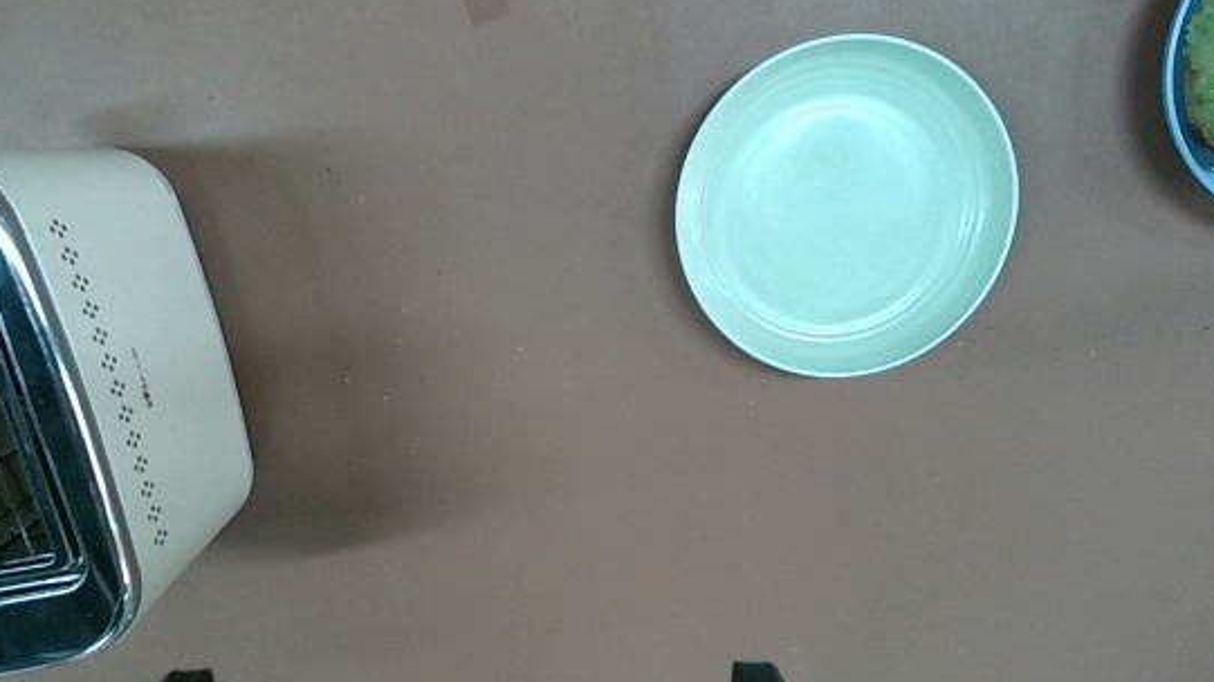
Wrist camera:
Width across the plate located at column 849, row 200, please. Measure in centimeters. 19.9 cm
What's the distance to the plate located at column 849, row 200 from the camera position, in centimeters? 52.1 cm
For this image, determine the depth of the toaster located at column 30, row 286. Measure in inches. 14.8 in
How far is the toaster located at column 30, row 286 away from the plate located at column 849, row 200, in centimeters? 43.8 cm
